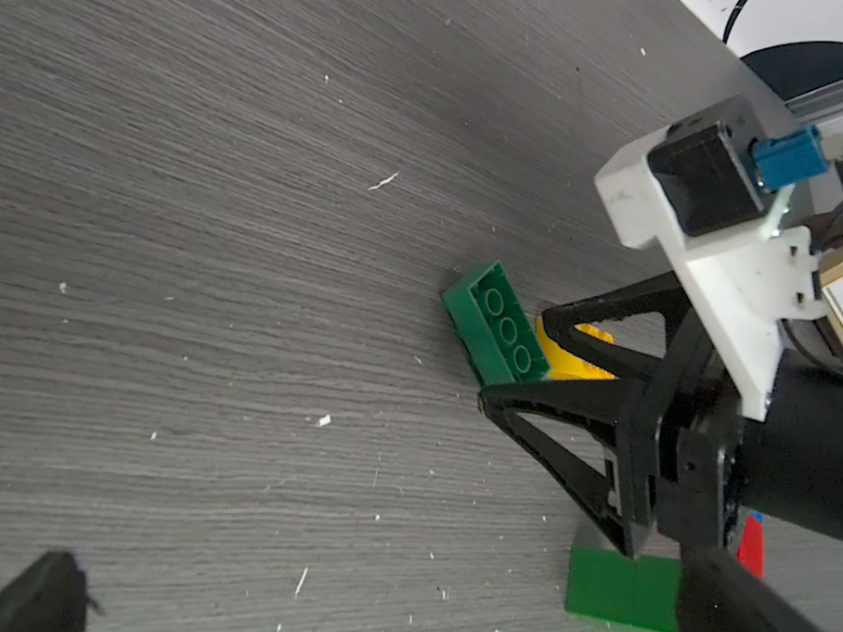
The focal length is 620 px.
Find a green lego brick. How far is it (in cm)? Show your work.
Pixel: (481, 303)
Endpoints: (465, 345), (526, 316)
Apparent span = sqrt((526 - 465)^2 + (345 - 316)^2) = 68 px
Real span ≈ 3.6 cm
Depth = focal length * real span / apparent span = 620 * 3.6 / 68 = 32.8 cm
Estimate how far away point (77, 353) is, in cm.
21.0
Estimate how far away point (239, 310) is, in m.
0.251
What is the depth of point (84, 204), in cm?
22.3
